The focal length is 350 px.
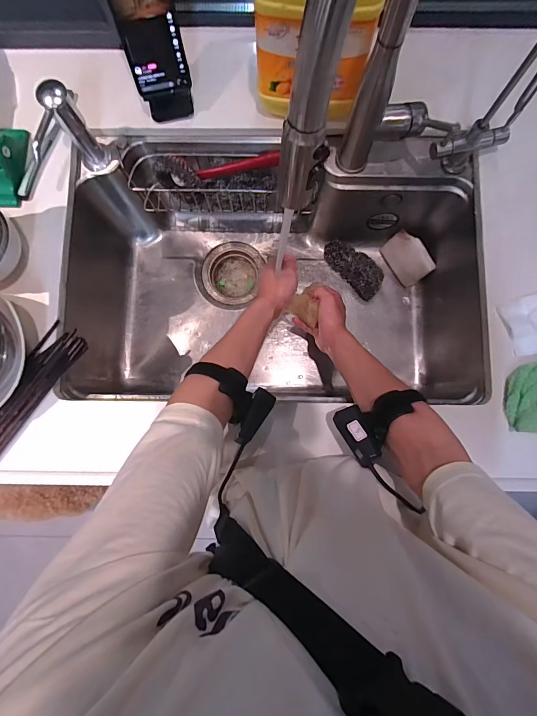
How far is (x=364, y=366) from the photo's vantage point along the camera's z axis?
487mm

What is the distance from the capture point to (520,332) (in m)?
0.518

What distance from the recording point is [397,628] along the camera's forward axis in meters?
0.209

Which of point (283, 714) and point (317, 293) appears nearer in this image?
point (283, 714)

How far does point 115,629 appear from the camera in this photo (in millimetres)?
184

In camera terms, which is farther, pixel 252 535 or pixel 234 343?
pixel 234 343

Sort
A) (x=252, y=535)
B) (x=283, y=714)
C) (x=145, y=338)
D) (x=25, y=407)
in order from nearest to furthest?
(x=283, y=714) → (x=252, y=535) → (x=25, y=407) → (x=145, y=338)

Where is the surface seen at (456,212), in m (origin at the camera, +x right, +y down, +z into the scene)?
(0.318, -0.247, 0.599)

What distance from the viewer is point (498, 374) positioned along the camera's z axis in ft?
1.663

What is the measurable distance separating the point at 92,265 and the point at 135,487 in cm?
48.7

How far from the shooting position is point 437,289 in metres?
0.677

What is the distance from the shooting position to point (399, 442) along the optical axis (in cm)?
40.1

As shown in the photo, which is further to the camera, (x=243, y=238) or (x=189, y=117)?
(x=243, y=238)

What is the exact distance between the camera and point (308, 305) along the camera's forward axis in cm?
60.7

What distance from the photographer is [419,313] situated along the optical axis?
732 millimetres

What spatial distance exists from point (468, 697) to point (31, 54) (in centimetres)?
90.8

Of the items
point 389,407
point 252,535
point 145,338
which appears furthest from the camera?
point 145,338

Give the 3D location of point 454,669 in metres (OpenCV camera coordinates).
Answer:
(0.096, 0.160, 0.182)

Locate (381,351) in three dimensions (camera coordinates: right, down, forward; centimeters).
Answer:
(23.5, -1.4, 73.7)

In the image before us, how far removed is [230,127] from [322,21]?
0.412 metres

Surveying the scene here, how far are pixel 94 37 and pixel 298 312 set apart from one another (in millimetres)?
552

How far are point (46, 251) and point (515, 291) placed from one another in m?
0.704

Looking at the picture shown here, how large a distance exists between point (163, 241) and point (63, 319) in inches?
12.40
